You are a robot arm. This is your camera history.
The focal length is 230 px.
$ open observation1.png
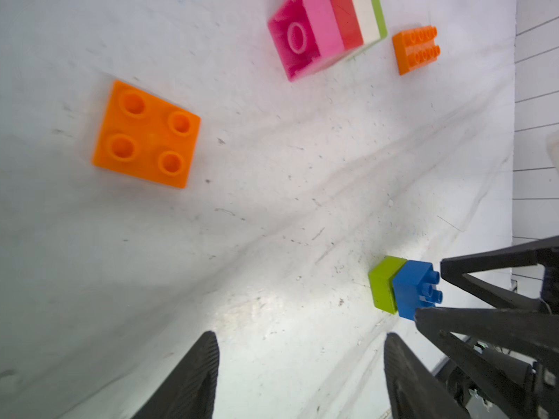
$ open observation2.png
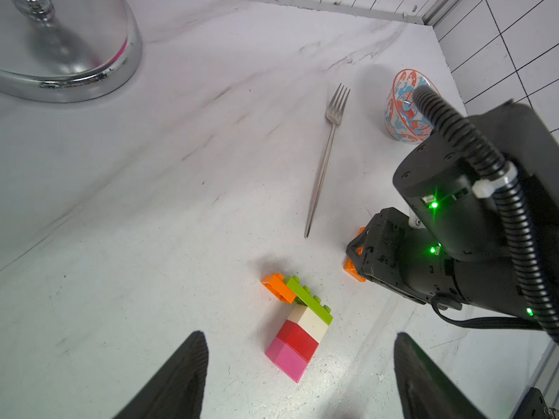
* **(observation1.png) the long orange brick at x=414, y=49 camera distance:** 206 mm
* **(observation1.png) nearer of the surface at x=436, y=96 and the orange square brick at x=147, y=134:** the orange square brick at x=147, y=134
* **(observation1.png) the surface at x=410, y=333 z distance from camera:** 229 mm
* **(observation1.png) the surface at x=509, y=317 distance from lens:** 108 mm
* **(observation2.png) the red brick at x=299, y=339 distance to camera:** 231 mm
